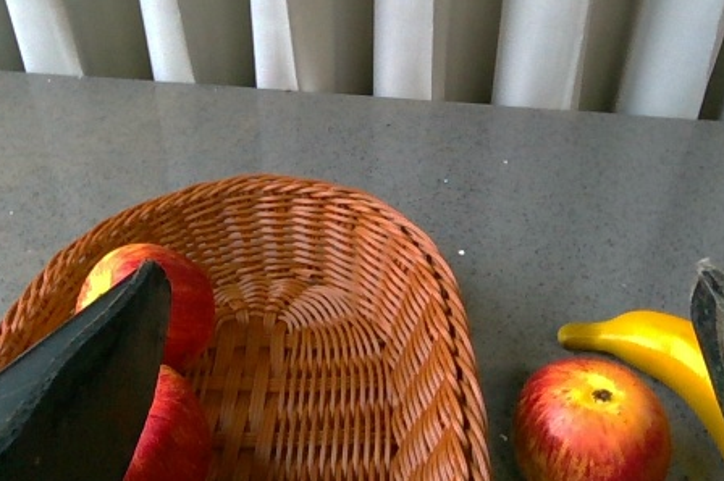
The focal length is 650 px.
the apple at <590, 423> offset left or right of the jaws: right 9 centimeters
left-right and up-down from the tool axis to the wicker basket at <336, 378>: left 2 centimeters / down 22 centimeters
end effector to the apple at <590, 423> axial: 11 centimeters
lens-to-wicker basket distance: 36 centimeters
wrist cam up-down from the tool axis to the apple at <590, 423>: down 18 centimeters
